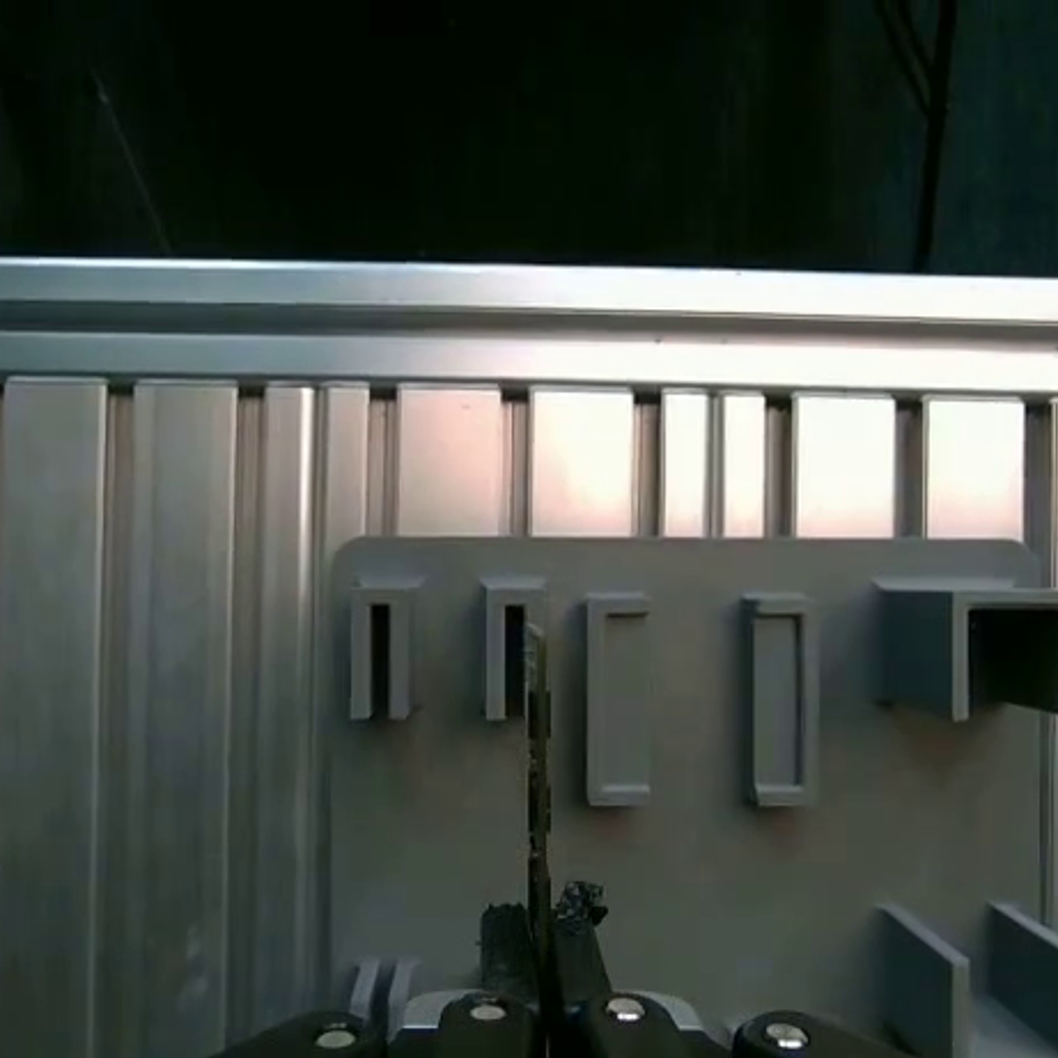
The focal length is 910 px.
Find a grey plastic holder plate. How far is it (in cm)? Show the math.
Pixel: (742, 790)
Opposite edges: (330, 781), (1040, 784)
Size in pixels = sqrt((1040 - 330)^2 + (784 - 781)^2) = 710 px
Physical size: about 20.9 cm
Depth = focal length * physical size / size in pixels = 910 * 20.9 / 710 = 26.8 cm
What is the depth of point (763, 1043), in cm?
10.7
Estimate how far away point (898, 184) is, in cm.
111.5
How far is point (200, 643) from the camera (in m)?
0.271
